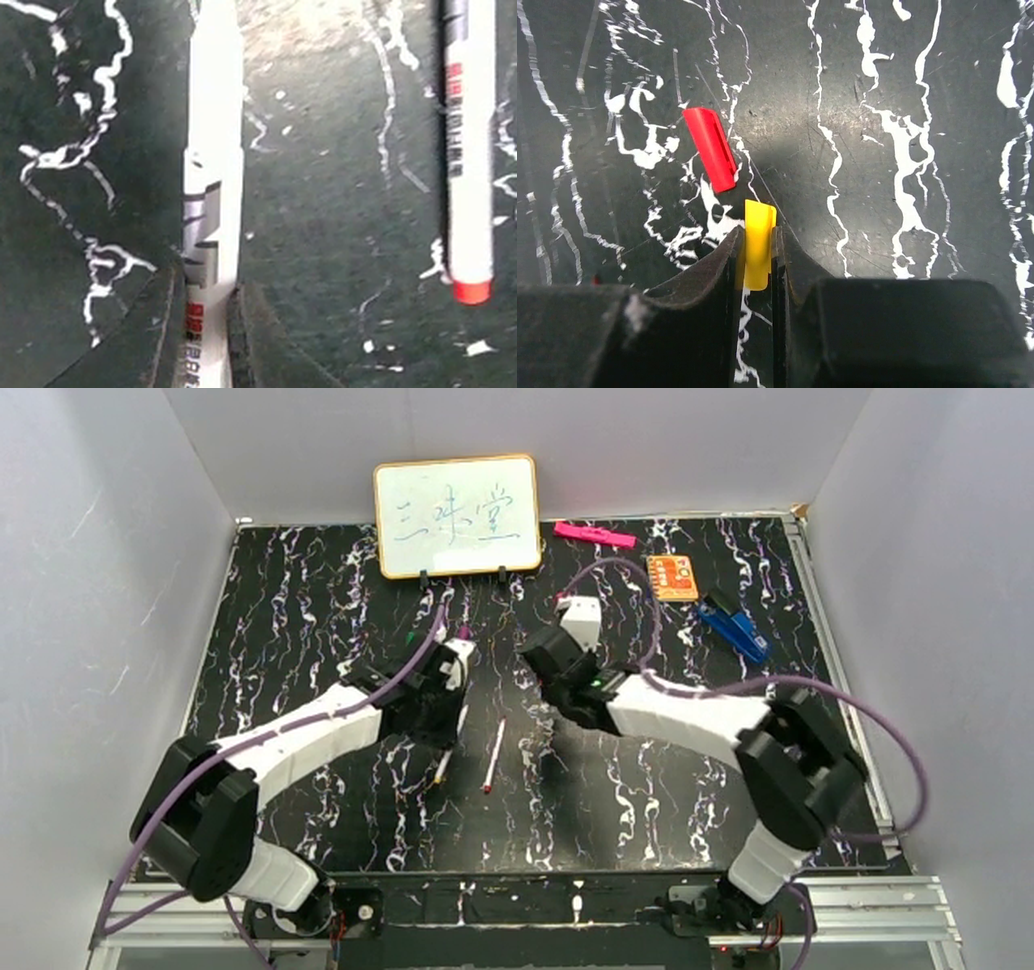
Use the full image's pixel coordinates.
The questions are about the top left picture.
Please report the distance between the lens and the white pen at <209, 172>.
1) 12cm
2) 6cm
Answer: 1
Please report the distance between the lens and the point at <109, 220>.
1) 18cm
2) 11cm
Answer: 1
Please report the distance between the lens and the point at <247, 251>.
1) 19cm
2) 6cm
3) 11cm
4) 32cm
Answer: 1
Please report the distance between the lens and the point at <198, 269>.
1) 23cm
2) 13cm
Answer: 2
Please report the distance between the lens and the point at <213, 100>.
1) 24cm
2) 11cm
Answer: 2
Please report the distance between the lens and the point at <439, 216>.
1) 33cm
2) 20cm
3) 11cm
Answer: 2
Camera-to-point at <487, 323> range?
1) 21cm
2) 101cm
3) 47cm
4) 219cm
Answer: 1
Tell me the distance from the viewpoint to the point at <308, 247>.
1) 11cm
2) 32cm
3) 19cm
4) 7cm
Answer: 3
